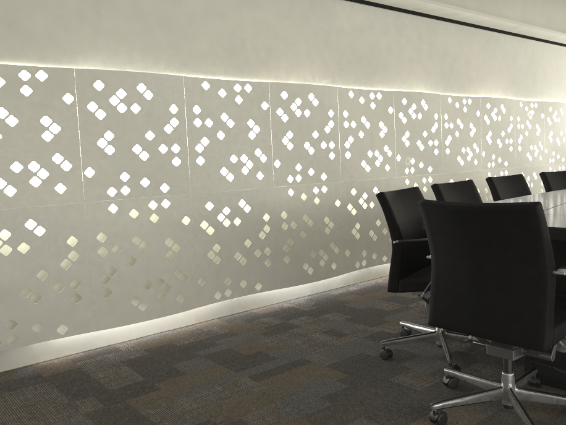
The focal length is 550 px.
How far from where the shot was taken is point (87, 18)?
2732 mm

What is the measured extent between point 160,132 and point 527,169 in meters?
3.95

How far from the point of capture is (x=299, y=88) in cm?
352

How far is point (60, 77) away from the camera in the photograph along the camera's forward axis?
2.61 m

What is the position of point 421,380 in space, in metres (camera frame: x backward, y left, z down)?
(-2.23, -0.56, 0.68)

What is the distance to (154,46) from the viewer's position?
2964 mm

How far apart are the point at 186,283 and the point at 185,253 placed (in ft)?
0.55

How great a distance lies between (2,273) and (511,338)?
83.7 inches

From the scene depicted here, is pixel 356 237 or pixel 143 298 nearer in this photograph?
pixel 143 298

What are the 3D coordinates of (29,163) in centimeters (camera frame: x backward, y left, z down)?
(-252, 117, -23)

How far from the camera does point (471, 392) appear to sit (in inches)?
82.4

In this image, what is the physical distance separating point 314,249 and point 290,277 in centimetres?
27

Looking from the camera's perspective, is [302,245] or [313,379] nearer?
[313,379]

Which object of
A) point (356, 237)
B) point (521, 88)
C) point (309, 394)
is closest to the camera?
point (309, 394)

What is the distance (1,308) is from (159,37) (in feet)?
5.23

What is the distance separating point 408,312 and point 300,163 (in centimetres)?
116

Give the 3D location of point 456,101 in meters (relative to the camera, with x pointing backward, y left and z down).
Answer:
(-4.69, -1.49, -0.95)

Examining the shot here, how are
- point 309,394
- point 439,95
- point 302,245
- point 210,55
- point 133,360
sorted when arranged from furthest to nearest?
point 439,95, point 302,245, point 210,55, point 133,360, point 309,394

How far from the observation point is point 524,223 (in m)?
1.60

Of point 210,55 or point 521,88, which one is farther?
point 521,88

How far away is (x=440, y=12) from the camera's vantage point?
4293 mm

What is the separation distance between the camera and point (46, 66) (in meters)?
2.62

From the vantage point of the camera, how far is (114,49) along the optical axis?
282 centimetres
